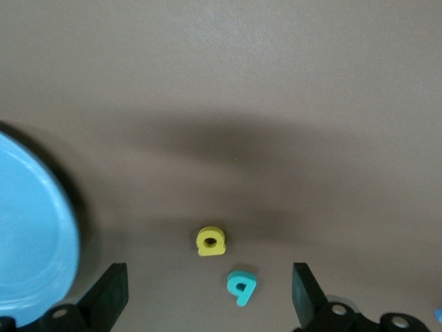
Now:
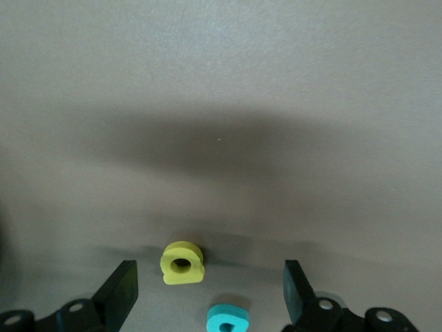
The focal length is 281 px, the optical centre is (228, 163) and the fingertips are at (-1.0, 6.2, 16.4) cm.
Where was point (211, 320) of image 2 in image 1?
[230, 281]
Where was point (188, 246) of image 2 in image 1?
[214, 229]
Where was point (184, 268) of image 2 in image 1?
[212, 244]
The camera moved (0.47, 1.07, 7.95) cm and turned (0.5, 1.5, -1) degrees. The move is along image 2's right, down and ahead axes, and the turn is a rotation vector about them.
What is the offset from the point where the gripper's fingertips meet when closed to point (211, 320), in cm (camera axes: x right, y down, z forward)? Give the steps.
Match in image 1: (230, 281)
Lens distortion: small
Corrected for the turn = (230, 281) rotated by (-0.5, -1.5, 1) degrees = (221, 284)
Parallax in y = 284 - 320 = -36 px
Pixels from centre = 284 - 163 = 121 px
Depth = (focal length × move down - pixels from centre × move ahead) / parallax = (281 × 1.07 - 121 × 7.95) / (-36) = (300.67 - 961.95) / (-36) = -661.28 / (-36) = 18.4 cm
Right of the camera = (x - centre x) × depth / focal length = (211 - 228) × 18.4 / 281 = -1.1 cm
Down from the camera = (y - centre y) × depth / focal length = (320 - 163) × 18.4 / 281 = 10.3 cm
From the fingertips = (right, down, depth) - fingertips = (-1.1, 10.3, 18.4) - (-1.0, 6.2, 16.4) = (-0.1, 4.1, 2.0) cm
Would the fingertips close on that exact spot? no
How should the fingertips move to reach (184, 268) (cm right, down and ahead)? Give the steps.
Match in image 1: (212, 244)
Lens distortion: small
Corrected for the turn = (212, 244) rotated by (-0.5, -1.5, 1) degrees = (203, 246)
Parallax in y = 246 - 268 = -22 px
Pixels from centre = 246 - 163 = 83 px
Depth = (focal length × move down - pixels from centre × move ahead) / parallax = (281 × 1.07 - 83 × 7.95) / (-22) = (300.67 - 659.85) / (-22) = -359.18 / (-22) = 16.3 cm
Right of the camera = (x - centre x) × depth / focal length = (184 - 228) × 16.3 / 281 = -2.6 cm
Down from the camera = (y - centre y) × depth / focal length = (268 - 163) × 16.3 / 281 = 6.1 cm
From the fingertips = (right, down, depth) - fingertips = (-2.6, 6.1, 16.3) - (-1.0, 6.2, 16.4) = (-1.6, -0.1, -0.1) cm
Would the fingertips close on that exact spot? yes
